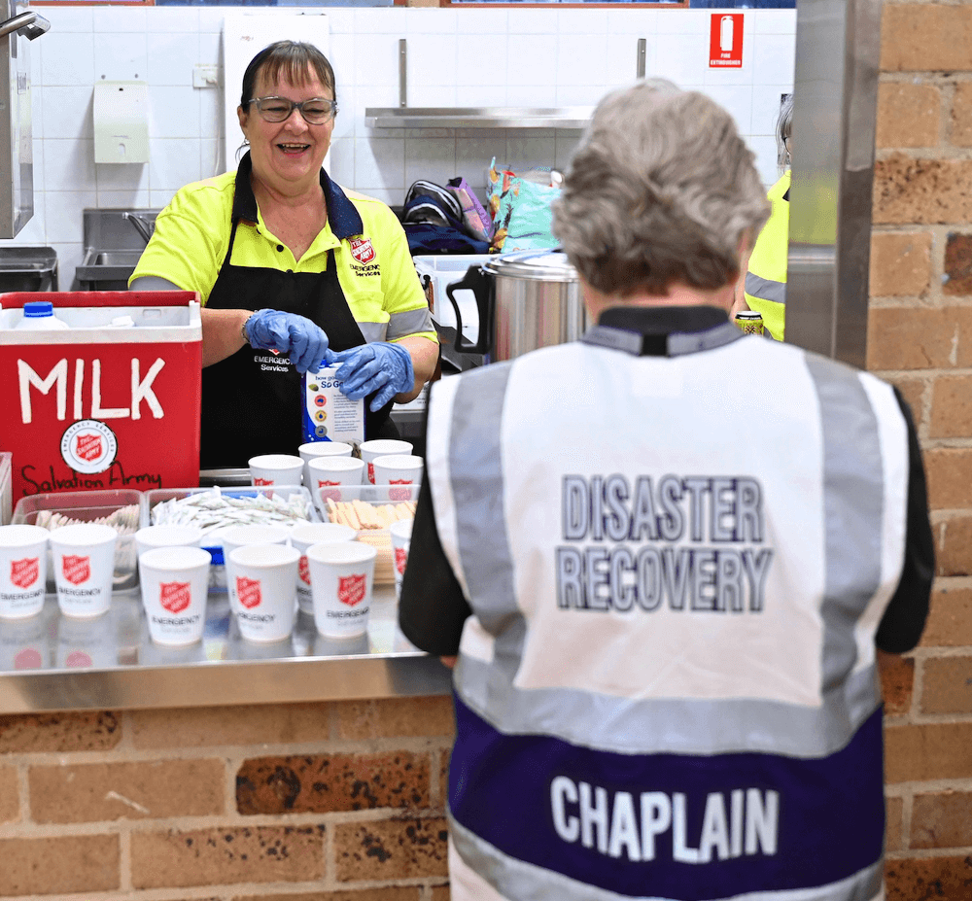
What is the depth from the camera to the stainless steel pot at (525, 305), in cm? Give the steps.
Opposite edges: (454, 346), (586, 310)
Actual size across the view ≈ 20.5 cm
Size in pixels = sqrt((586 - 454)^2 + (346 - 310)^2) = 137 px
Focal length ≈ 2440 px
Depth = focal length * actual size / size in pixels = 2440 * 20.5 / 137 = 365.1 cm
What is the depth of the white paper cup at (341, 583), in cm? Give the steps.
Opposite edges: (343, 541), (342, 637)
Actual size across the view ≈ 11.3 cm
Size in pixels = sqrt((343 - 342)^2 + (637 - 541)^2) = 96 px
Depth = focal length * actual size / size in pixels = 2440 * 11.3 / 96 = 287.2 cm
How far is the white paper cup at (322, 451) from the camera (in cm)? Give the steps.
Opposite edges: (303, 484), (352, 447)
Actual size across the view ≈ 8.5 cm
Size in pixels = sqrt((352 - 303)^2 + (484 - 447)^2) = 61 px
Depth = focal length * actual size / size in pixels = 2440 * 8.5 / 61 = 340.0 cm
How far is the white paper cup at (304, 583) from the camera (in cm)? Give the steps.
Opposite edges: (348, 527), (300, 610)
Actual size across the view ≈ 11.6 cm
Size in pixels = sqrt((348 - 300)^2 + (610 - 527)^2) = 96 px
Depth = focal length * actual size / size in pixels = 2440 * 11.6 / 96 = 294.8 cm
